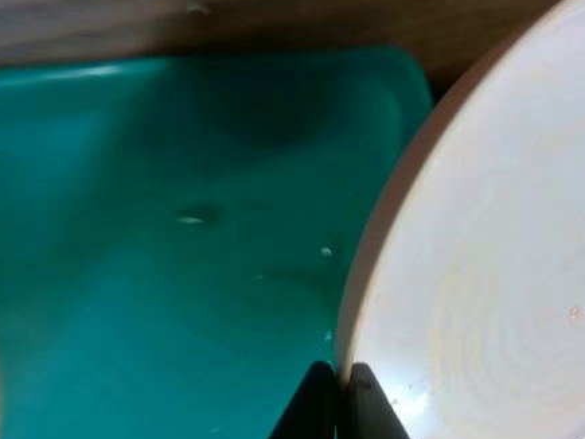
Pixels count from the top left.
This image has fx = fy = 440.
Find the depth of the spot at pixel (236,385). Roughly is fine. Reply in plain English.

Approximately 0.23 m.

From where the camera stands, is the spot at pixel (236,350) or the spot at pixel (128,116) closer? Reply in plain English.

That's the spot at pixel (128,116).

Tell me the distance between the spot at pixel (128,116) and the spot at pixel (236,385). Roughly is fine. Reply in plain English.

0.15 m

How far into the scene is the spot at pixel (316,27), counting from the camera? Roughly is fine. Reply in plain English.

The camera is 0.20 m from the spot at pixel (316,27).

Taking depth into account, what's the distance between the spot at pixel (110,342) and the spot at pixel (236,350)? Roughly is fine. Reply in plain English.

Looks like 0.06 m.

